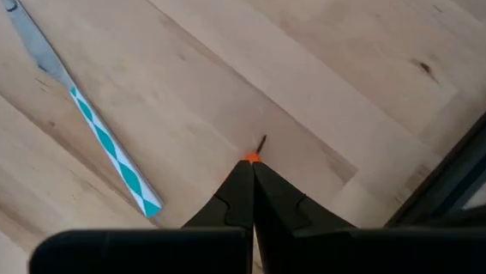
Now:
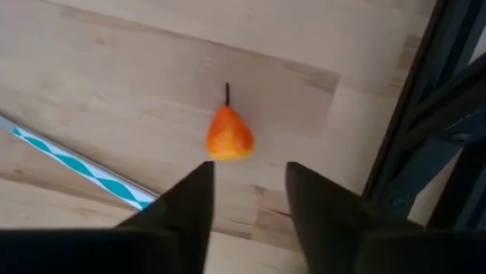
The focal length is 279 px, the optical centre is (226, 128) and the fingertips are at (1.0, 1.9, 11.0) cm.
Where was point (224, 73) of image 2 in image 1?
[266, 126]
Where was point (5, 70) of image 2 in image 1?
[93, 41]
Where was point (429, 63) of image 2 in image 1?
[431, 194]
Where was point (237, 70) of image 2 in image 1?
[279, 129]
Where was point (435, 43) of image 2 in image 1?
[441, 180]
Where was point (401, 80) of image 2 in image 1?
[404, 197]
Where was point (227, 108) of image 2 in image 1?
[256, 155]
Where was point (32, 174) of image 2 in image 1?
[61, 131]
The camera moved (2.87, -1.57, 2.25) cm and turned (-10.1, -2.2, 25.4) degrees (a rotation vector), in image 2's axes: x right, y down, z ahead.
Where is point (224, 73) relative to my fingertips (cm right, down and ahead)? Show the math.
Match in image 1: (266, 126)
Lens distortion: small
Without the rotation = (266, 126) rotated by (10.1, 2.2, -25.4) degrees = (262, 58)
Parallax in x = 262 - 224 = 38 px
Pixels from centre = 262 - 226 = 36 px
Depth = (focal length × move right - pixels from centre × move ahead) / parallax = (279 × 2.87 - 36 × 2.25) / 38 = (800.73 - 81) / 38 = 719.73 / 38 = 18.9 cm
Right of the camera = (x - centre x) × depth / focal length = (224 - 226) × 18.9 / 279 = -0.1 cm
Down from the camera = (y - centre y) × depth / focal length = (73 - 128) × 18.9 / 279 = -3.7 cm
From the fingertips = (right, down, depth) - fingertips = (-0.1, -3.7, 18.9) - (1.0, 1.9, 11.0) = (-1.1, -5.6, 7.9) cm
If I closed now, would that point be between the fingertips? no
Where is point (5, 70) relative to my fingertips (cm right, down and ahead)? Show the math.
Match in image 1: (93, 41)
Lens distortion: small
Without the rotation = (93, 41) rotated by (10.1, 2.2, -25.4) degrees = (63, 55)
Parallax in x = 63 - 5 = 58 px
Pixels from centre = 63 - 226 = -163 px
Depth = (focal length × move right - pixels from centre × move ahead) / parallax = (279 × 2.87 - (-163) × 2.25) / 58 = (800.73 - (-366.75)) / 58 = 1167.48 / 58 = 20.1 cm
Right of the camera ≈ -16.2 cm
Down from the camera ≈ -4.2 cm
From the fingertips = (right, down, depth) - fingertips = (-16.2, -4.2, 20.1) - (1.0, 1.9, 11.0) = (-17.2, -6.1, 9.1) cm
If I closed now, would that point be between the fingertips? no
